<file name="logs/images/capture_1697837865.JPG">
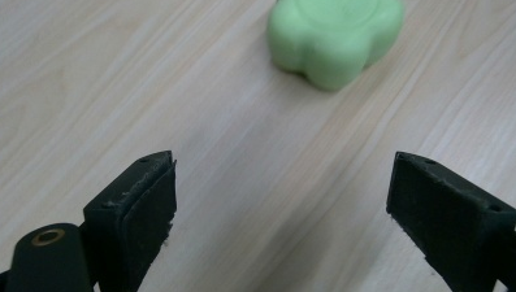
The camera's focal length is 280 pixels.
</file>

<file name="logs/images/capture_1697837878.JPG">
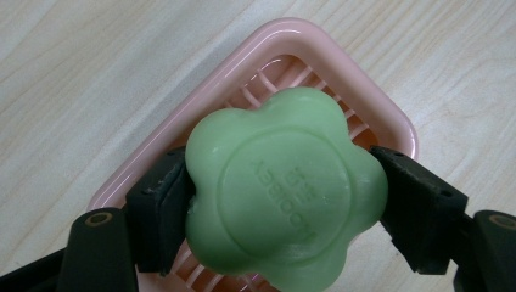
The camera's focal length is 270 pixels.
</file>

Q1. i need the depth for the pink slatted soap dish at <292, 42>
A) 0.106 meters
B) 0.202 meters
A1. A

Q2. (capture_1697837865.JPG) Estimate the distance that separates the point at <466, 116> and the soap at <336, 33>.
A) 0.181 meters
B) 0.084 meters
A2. B

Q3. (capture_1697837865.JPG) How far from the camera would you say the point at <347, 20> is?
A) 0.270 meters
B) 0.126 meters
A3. B

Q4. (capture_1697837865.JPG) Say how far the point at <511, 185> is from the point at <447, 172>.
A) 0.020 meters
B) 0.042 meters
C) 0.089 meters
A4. C

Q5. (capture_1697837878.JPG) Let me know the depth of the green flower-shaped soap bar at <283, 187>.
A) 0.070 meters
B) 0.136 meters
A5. A

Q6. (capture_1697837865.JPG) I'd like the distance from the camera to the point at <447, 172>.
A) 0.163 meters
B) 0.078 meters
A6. B

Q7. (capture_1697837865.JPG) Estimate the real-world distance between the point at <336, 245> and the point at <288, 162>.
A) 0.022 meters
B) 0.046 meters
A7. B

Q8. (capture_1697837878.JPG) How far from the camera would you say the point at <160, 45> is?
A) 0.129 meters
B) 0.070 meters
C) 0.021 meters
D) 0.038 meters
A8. A

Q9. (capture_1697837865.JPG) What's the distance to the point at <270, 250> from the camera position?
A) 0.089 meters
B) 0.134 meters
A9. B

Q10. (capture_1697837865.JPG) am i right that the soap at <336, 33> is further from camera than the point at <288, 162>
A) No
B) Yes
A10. A

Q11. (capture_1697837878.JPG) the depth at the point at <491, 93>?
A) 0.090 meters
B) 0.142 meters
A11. B

